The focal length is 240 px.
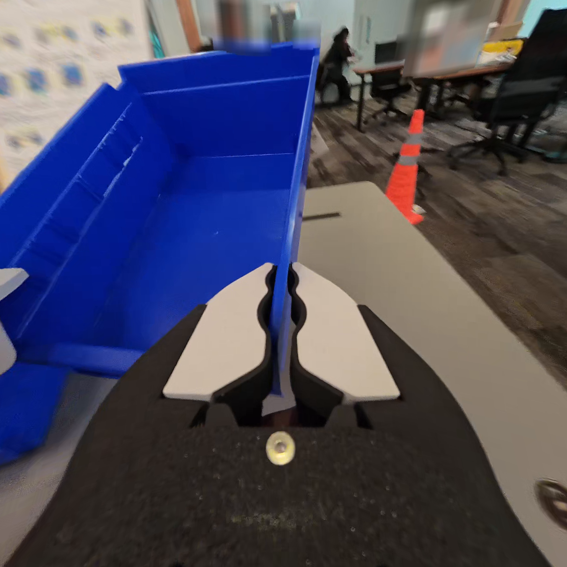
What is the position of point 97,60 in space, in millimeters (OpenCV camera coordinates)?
(-289, -347, 371)

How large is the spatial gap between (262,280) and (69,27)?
22.35 inches

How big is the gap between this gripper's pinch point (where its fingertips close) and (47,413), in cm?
35.9

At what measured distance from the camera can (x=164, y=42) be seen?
415.6 centimetres

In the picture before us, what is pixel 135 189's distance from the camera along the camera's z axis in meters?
0.262

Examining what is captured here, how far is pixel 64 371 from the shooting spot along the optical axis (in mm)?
326

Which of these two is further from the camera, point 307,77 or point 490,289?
point 490,289

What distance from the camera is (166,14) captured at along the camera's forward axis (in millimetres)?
3891

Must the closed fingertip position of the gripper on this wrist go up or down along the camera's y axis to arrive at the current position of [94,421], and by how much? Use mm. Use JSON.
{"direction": "down", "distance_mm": 43}

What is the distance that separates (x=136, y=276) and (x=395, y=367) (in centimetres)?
25.0

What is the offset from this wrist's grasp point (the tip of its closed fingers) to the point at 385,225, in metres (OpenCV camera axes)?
(0.223, -0.117, 0.377)

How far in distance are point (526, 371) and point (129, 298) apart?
0.437m

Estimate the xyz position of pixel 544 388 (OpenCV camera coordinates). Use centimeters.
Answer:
(28.2, 11.4, 25.7)

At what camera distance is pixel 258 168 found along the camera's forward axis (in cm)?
29.2

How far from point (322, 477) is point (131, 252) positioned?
11.01 inches

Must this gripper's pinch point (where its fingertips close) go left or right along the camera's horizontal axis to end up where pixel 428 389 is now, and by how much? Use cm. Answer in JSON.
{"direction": "right", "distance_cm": 4.0}

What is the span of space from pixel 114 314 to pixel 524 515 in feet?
1.276

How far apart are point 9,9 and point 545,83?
3.045 m

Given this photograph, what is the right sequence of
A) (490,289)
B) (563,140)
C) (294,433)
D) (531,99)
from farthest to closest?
1. (563,140)
2. (531,99)
3. (490,289)
4. (294,433)

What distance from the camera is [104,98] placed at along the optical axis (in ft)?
0.753

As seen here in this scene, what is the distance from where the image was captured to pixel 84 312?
213mm

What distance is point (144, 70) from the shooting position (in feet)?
0.804

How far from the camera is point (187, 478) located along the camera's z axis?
45 millimetres

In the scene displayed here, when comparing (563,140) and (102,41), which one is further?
(563,140)

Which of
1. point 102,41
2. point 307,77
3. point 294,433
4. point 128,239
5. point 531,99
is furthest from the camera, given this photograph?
point 531,99

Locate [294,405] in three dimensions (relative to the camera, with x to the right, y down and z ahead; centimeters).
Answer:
(1.3, 14.0, 27.3)

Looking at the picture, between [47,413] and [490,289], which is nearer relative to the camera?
[47,413]
